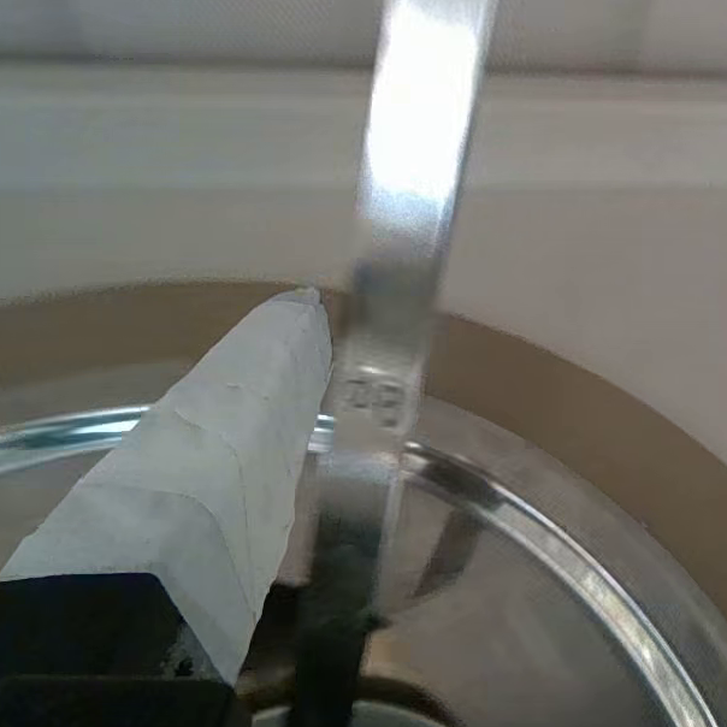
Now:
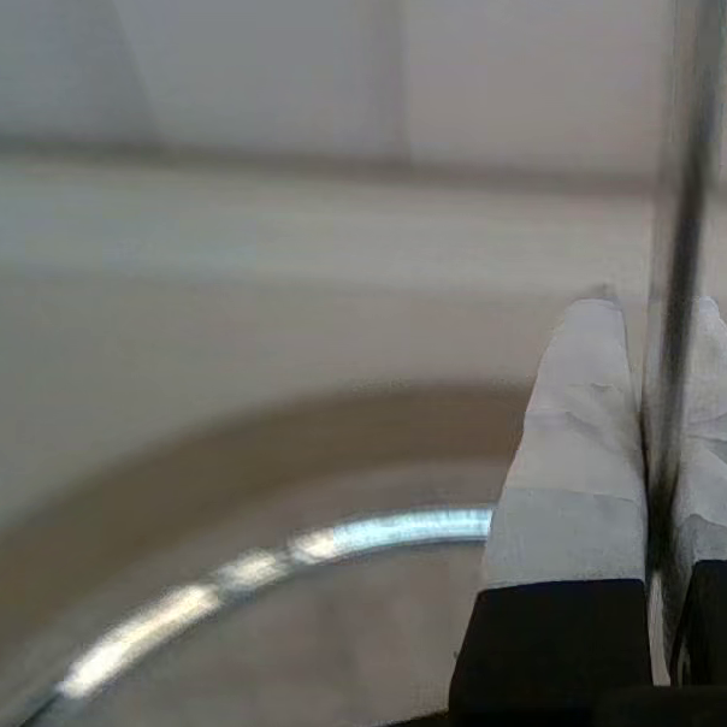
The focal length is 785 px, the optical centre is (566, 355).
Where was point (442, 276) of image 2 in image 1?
[159, 188]
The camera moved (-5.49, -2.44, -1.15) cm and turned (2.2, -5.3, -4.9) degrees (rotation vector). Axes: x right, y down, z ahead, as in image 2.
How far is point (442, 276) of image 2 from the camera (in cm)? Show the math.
Match in image 1: (159, 188)
Lens distortion: small
Corrected for the turn = (159, 188) rotated by (-2.2, 5.3, 4.9) degrees = (263, 196)
Parallax in x = 263 - 442 = -179 px
Pixels from centre = 263 - 566 = -303 px
Depth = (focal length * move right - pixels from centre * move ahead) / parallax = (785 * (-5.49) - (-303) * (-1.15)) / (-179) = (-4309.65 - 348.45) / (-179) = -4658.1 / (-179) = 26.0 cm
